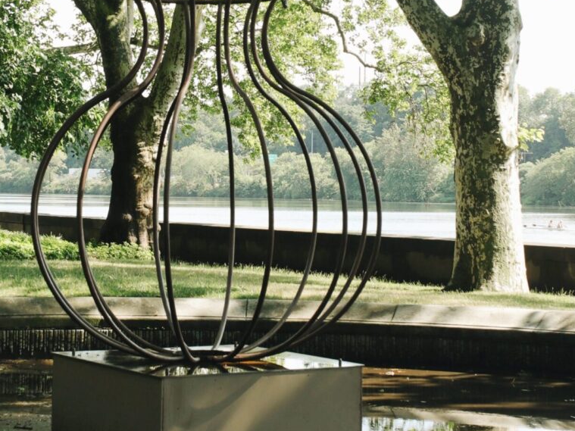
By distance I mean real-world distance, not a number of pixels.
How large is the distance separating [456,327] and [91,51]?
1996 centimetres

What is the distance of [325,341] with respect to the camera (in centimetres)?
971

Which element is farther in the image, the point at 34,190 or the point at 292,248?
the point at 292,248

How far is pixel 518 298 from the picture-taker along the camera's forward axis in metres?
12.3

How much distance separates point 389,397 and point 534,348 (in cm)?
181

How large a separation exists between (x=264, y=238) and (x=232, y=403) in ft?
42.6

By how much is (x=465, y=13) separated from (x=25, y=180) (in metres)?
57.2

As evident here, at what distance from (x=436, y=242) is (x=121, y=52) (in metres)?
6.62

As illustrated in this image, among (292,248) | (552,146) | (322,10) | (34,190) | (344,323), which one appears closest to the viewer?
(34,190)

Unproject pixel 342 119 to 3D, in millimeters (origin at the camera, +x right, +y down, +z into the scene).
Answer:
(290, -514, 5989)

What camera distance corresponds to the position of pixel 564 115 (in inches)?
2330

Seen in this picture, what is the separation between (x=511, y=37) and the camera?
1321 centimetres

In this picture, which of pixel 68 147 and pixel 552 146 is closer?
pixel 68 147

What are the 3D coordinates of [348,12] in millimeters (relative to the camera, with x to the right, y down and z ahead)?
(1198, -4040, 22296)

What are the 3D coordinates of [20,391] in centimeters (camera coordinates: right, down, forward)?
(-193, 127, 795)

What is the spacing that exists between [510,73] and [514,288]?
99.1 inches

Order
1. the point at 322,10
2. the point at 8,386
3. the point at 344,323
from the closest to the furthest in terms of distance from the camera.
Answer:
the point at 8,386 → the point at 344,323 → the point at 322,10

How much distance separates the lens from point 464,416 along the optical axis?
7.49 m

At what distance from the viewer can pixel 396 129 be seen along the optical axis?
43841mm

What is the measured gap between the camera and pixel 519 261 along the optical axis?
1336cm

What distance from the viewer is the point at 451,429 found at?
7.05 meters

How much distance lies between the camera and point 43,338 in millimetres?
9623

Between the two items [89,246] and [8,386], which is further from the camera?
[89,246]
